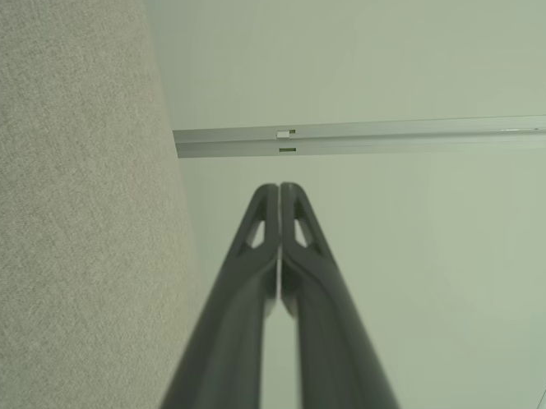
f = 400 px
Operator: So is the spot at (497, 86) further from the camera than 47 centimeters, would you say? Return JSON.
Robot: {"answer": true}
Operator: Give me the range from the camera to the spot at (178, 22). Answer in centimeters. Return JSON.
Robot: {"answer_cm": 62}
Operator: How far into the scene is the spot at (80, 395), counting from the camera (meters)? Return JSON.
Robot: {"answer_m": 0.24}
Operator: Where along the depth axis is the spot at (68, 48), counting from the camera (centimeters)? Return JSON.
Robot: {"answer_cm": 23}
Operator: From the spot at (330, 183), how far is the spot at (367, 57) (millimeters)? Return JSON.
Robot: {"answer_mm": 252}
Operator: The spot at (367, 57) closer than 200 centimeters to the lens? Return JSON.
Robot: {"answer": true}
